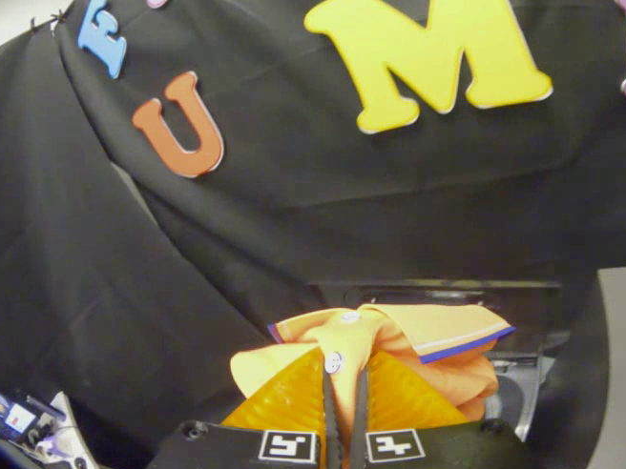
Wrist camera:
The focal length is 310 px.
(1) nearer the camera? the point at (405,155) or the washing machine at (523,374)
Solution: the washing machine at (523,374)
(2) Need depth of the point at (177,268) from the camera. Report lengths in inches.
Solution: 37.8 inches
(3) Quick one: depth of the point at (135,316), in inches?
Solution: 34.7 inches
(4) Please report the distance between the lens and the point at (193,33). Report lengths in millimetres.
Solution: 488 millimetres
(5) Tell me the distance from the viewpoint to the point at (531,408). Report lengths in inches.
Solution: 11.8 inches
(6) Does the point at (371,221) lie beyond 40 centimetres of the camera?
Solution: yes
